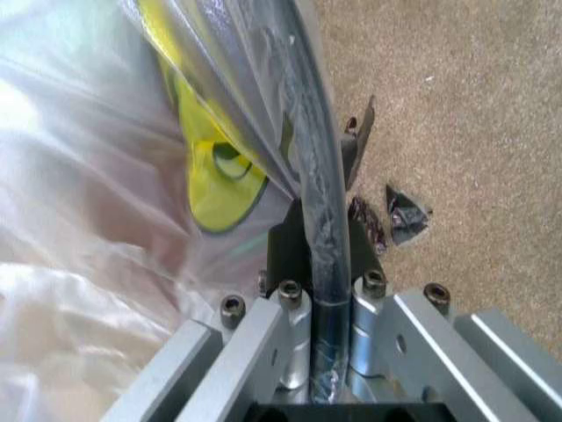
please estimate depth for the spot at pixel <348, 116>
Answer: approximately 399 millimeters
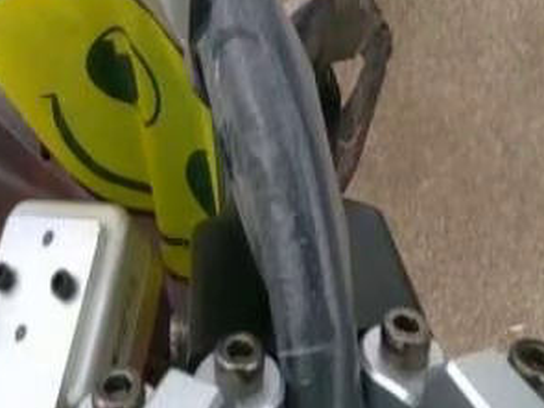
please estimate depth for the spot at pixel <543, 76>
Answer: approximately 457 millimeters
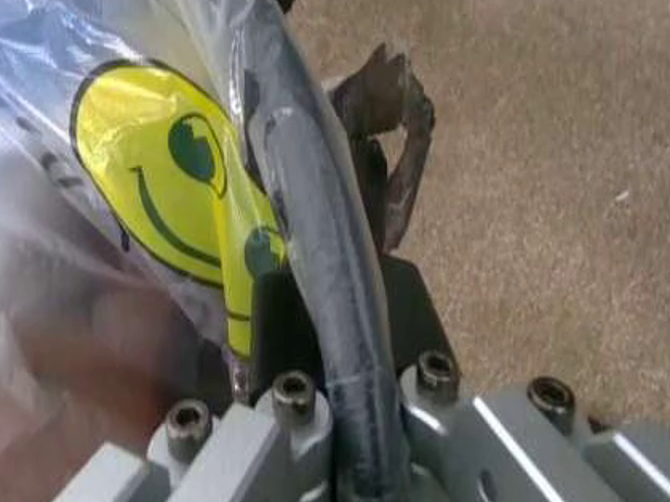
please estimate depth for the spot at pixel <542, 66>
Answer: approximately 400 millimeters
